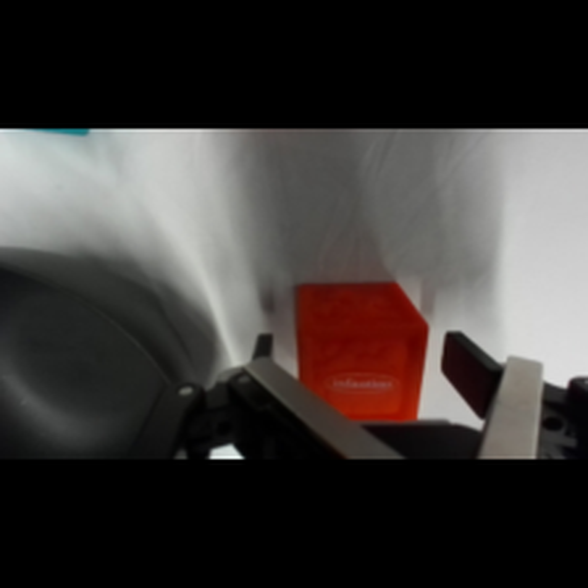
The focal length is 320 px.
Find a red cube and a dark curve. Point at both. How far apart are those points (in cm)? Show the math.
Red cube: pixel (360, 347), depth ≈ 13.9 cm
Dark curve: pixel (80, 360), depth ≈ 19.7 cm
Offset across the image ≈ 16.3 cm
Depth offset = 19.7 − 13.9 = 5.8 cm
Total distance = √(offset across the image² + depth offset²) = √(16.3² + 5.8²) = 17.3 cm
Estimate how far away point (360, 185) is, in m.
0.159
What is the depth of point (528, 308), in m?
0.181
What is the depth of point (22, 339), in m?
0.191
